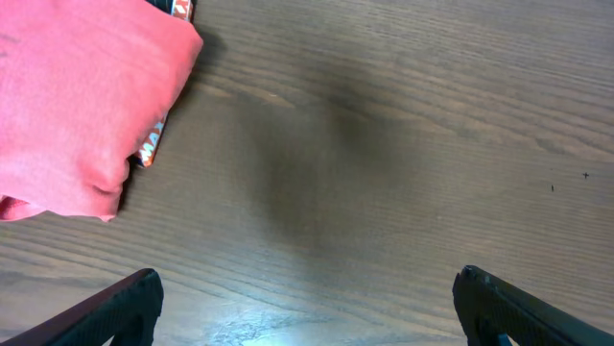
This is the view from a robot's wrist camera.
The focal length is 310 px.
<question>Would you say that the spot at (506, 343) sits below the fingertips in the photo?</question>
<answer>Yes</answer>
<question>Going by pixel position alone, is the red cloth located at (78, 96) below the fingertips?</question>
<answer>No</answer>
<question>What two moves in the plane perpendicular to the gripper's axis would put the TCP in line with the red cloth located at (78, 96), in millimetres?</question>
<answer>Left: 166 millimetres; up: 24 millimetres</answer>
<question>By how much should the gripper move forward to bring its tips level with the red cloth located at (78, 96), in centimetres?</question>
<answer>15.2 centimetres</answer>
